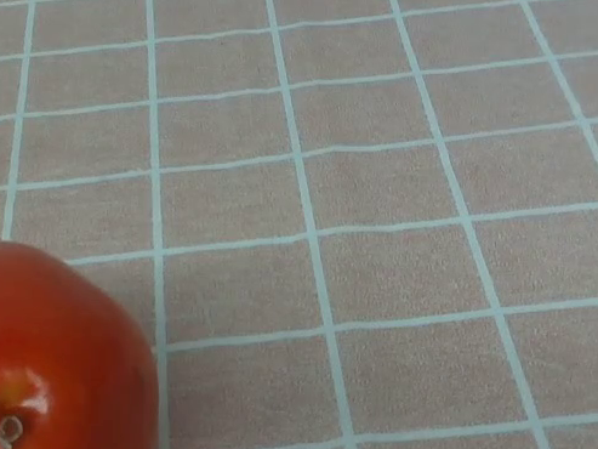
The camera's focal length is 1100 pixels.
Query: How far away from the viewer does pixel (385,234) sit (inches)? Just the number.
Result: 13.4
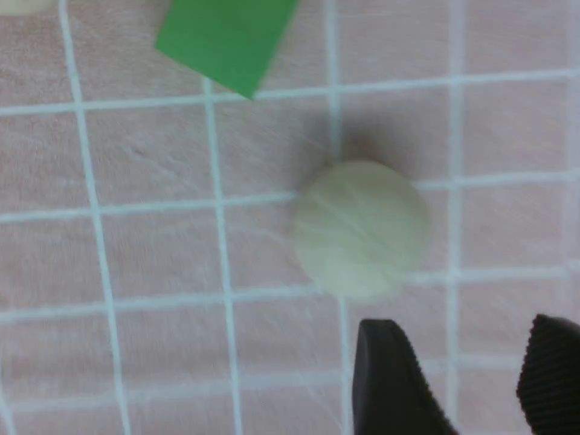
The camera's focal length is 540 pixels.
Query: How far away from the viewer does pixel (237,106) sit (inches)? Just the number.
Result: 8.5
